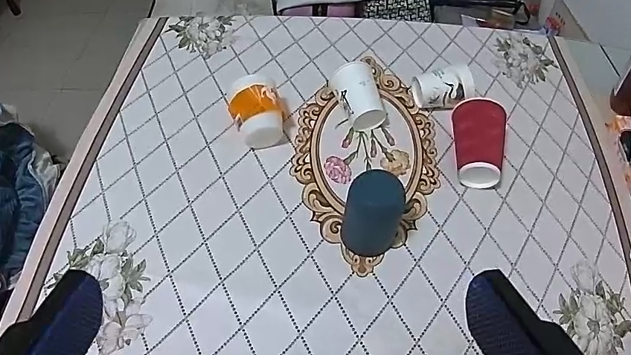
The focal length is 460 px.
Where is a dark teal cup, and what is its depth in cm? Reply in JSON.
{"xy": [373, 209], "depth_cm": 49.2}
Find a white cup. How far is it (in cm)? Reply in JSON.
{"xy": [358, 97], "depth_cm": 68.0}
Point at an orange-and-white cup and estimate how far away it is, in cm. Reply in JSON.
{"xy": [254, 110], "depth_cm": 65.2}
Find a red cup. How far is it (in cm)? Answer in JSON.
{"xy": [477, 143], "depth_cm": 60.7}
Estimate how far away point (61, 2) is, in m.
2.440
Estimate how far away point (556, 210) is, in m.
0.591
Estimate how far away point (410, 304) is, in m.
0.517
